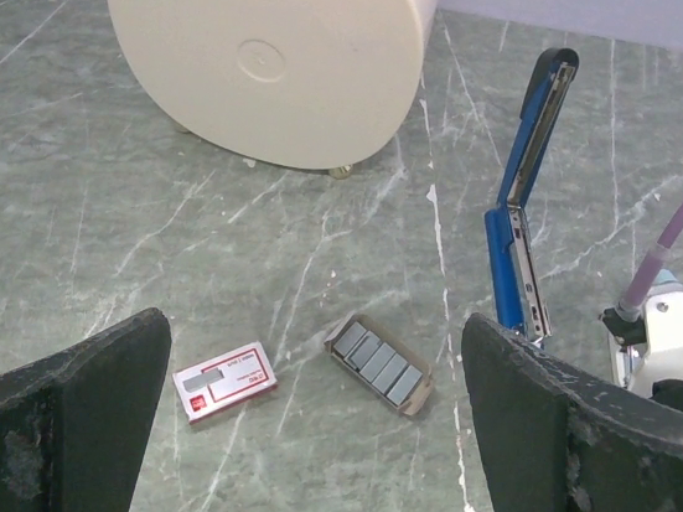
1. distance camera the stapler seen at <527, 192>
(Unit: m)
approx. 0.498 m
2. The surface at <568, 42> and the red-and-white box seen at <227, 381>: which is further from the camera?
the surface at <568, 42>
3. quick check: the surface at <392, 432> or the surface at <595, 474> closer to cam?
the surface at <595, 474>
4. Between the surface at <255, 192> and the surface at <175, 470>, which is nearer the lens?
the surface at <175, 470>
5. How far into the scene is the surface at <241, 149>, counting from the camera, in m?
approx. 0.484 m
6. What distance is the surface at <321, 286> from the camera at, in m?
approx. 0.457 m
7. From the surface at <392, 432>, how far is the stapler seen at <527, 192>, in m?
approx. 0.251 m
